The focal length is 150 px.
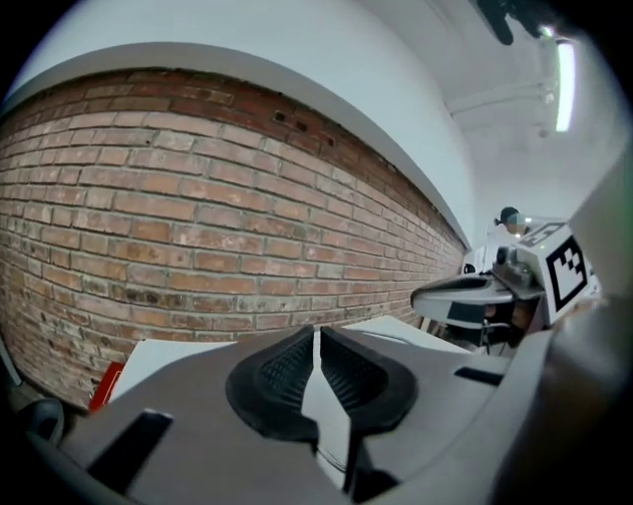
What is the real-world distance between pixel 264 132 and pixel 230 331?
0.601 meters

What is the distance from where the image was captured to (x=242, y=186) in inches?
14.39

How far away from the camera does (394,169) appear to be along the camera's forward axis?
687mm

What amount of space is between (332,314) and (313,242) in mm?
301

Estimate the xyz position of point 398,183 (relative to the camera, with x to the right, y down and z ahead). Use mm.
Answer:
(441, -370, 717)

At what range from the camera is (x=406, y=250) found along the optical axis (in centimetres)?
82.8

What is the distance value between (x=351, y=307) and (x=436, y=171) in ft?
3.023

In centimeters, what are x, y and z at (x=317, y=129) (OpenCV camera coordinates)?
(0.3, -43.5, 45.0)

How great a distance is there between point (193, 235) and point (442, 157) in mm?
1421

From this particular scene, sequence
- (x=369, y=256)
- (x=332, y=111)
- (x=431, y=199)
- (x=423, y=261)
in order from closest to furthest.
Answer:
(x=332, y=111) < (x=369, y=256) < (x=431, y=199) < (x=423, y=261)

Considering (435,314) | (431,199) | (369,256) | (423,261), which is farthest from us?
(423,261)

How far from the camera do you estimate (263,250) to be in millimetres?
416

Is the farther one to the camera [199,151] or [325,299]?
[325,299]

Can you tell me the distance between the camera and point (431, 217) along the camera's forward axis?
996 mm

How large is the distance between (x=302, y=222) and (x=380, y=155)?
0.535 m

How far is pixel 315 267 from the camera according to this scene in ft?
1.680

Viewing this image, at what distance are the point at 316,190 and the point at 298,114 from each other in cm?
28.0

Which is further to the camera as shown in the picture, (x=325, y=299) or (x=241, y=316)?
(x=325, y=299)

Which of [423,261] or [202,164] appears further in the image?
[423,261]

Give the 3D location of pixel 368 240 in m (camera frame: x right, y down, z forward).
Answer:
(0.226, -0.050, 0.636)

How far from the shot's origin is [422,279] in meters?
1.032

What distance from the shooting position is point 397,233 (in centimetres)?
75.4

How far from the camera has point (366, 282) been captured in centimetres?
66.4
